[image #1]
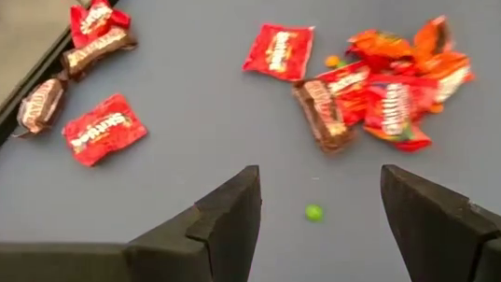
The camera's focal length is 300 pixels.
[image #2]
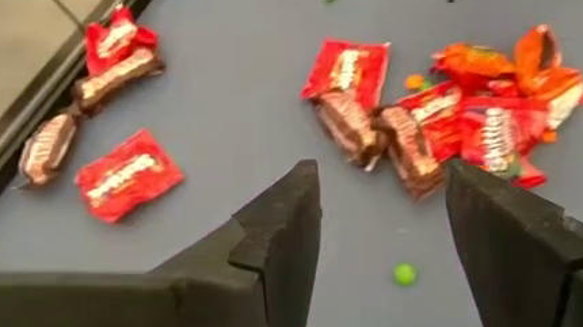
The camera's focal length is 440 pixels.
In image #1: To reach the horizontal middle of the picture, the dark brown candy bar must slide left.
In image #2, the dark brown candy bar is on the left.
